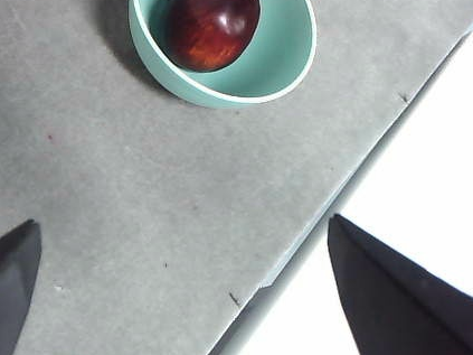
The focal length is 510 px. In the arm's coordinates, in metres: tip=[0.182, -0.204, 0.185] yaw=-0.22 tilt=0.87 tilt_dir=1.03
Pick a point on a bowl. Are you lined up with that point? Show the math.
Bowl: pixel (290, 8)
Where the gripper would land, going straight down: (79, 301)
Offset right in the picture ≈ 0.116 m
Offset up in the picture ≈ 0.180 m
Picture right, in the arm's axes = (cos(yaw), sin(yaw)) = (cos(-0.22), sin(-0.22)) = (0.976, -0.218)
Picture up, in the arm's axes = (-sin(yaw), cos(yaw)) = (0.218, 0.976)
Move = offset right × picture right + offset up × picture up = 0.116 × (0.976, -0.218) + 0.180 × (0.218, 0.976) = (0.152, 0.150) m
New position = tip + move = (0.182, -0.204) + (0.152, 0.150) = (0.334, -0.054) m
Length of the move = √(0.152² + 0.150²) = 0.214 m
Lined up (within 0.02 m)? 0.214 ≥ 0.02, so no
